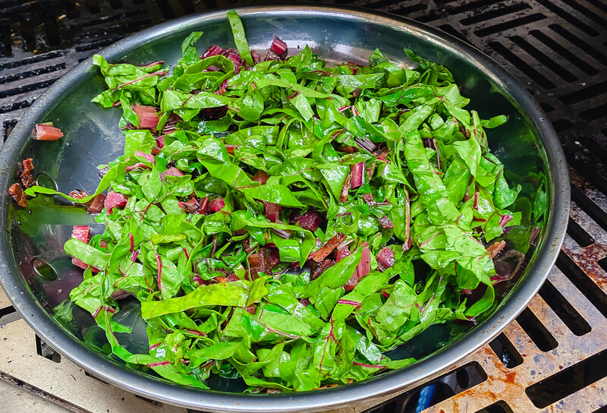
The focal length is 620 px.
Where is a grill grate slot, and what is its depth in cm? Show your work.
Pixel: (564, 310)
Edges: (542, 285), (586, 333)
Span in the image = √((586 - 542)² + (333 - 285)²) = 65 px
True span ≈ 3.5 cm
Depth = focal length · true span / span in the image = 620 · 3.5 / 65 = 33.4 cm
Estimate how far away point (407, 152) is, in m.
0.347
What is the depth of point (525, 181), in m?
0.345
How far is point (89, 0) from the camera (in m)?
0.480
